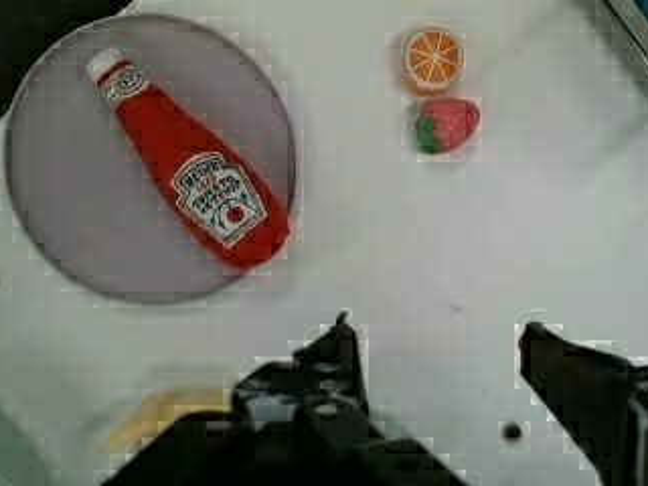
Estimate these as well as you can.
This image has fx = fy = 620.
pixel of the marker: Not in view.
can see the orange slice: Yes.
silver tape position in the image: Silver tape not found.
